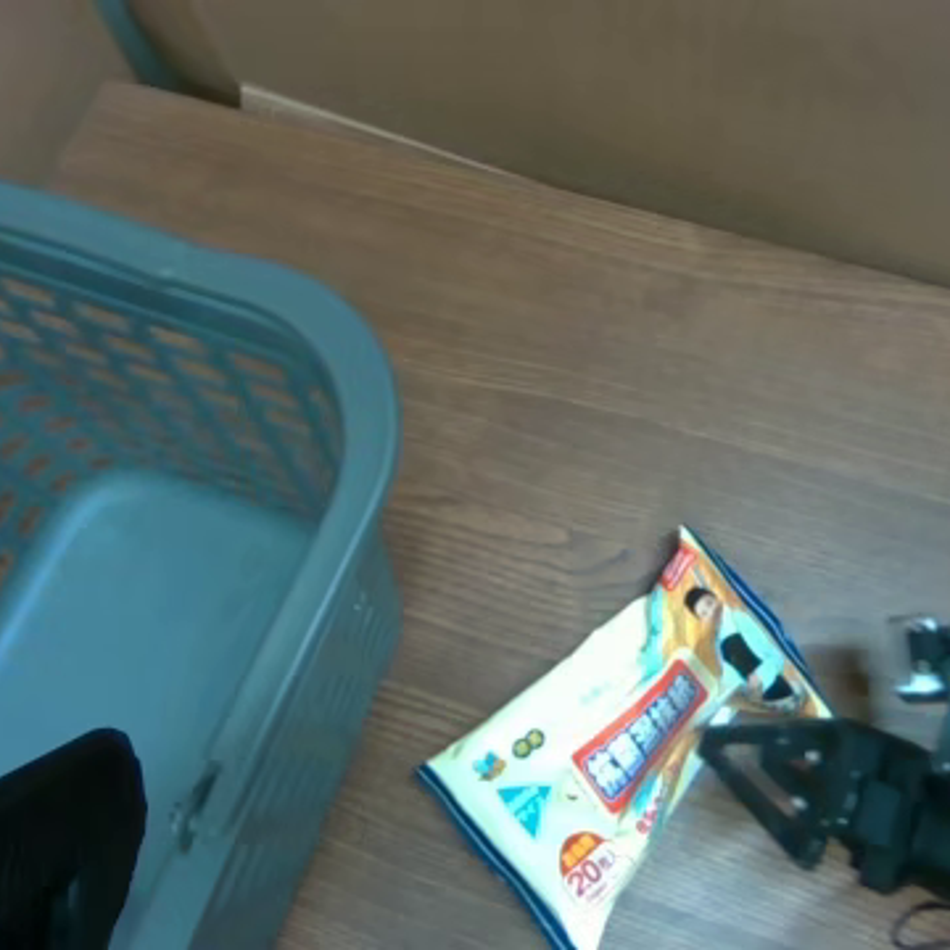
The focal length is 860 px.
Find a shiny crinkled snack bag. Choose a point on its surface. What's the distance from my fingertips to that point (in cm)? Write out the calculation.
Where the fingertips would meet: pixel (567, 780), depth ~ 9.5 cm
Shiny crinkled snack bag: pixel (558, 782), depth ~ 47.5 cm
Forward = object depth - fingertip depth = 47.5 - 9.5 = 38.0 cm
Right of the fingertips ~ -0.9 cm
Down from the fingertips ~ 13.6 cm
Total distance = sqrt(forward**2 + right**2 + down**2) = sqrt(38.0**2 + (-0.9)**2 + 13.6**2) = 40.4 cm
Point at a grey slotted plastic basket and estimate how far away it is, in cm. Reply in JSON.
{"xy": [64, 407], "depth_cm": 46.2}
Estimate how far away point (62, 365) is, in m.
0.41
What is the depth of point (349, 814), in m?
0.50
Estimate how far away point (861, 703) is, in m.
0.52
